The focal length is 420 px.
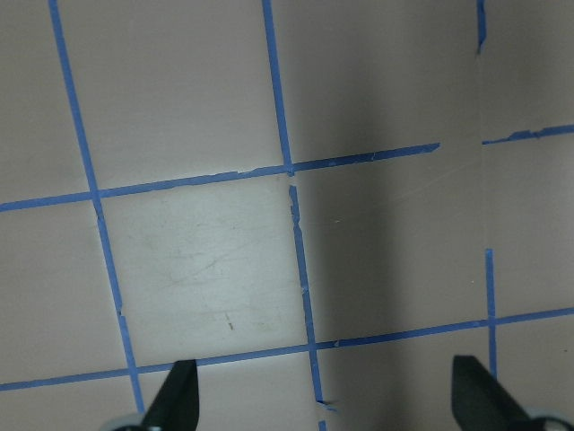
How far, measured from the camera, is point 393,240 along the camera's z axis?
531mm

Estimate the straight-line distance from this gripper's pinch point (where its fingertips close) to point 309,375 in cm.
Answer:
43.3

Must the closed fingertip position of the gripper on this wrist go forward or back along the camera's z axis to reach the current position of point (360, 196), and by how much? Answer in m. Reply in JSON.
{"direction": "forward", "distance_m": 0.359}

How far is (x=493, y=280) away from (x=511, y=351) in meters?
0.107

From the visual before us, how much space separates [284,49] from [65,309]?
427mm

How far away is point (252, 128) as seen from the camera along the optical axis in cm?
50.1

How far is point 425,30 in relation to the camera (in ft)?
1.591

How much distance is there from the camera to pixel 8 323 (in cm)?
54.0

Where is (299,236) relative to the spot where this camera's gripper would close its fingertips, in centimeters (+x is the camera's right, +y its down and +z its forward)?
(0.0, -3.3, 36.7)

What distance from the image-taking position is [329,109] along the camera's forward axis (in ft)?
1.637

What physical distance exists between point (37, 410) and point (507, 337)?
645mm

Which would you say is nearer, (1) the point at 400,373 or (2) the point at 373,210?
(2) the point at 373,210

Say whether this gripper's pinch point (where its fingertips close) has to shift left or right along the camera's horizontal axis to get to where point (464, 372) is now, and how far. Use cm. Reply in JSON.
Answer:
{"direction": "right", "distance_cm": 4.4}

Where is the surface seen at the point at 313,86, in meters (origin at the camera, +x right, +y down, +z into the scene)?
(0.029, -0.155, 0.494)

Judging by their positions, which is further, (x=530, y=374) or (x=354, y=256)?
(x=530, y=374)

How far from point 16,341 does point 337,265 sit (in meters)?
0.433

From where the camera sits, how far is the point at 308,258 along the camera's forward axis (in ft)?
1.748

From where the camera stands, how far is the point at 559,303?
1.814ft

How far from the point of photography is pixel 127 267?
1.738ft

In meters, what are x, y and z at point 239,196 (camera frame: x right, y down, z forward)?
(-0.061, -0.026, 0.516)

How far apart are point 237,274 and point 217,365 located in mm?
131

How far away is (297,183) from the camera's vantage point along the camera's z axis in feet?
1.689

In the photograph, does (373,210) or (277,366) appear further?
(277,366)

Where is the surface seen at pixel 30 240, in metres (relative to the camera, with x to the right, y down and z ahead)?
(-0.325, 0.029, 0.521)

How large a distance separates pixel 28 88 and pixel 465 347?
0.641 metres
